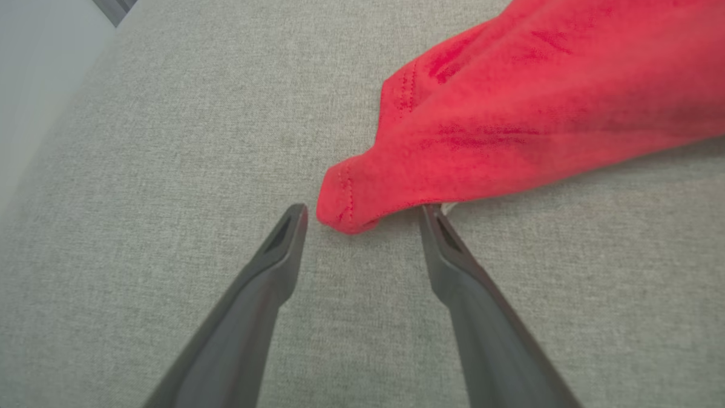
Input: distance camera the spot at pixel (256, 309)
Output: It's about 68 millimeters away.
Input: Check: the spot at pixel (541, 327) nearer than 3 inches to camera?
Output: no
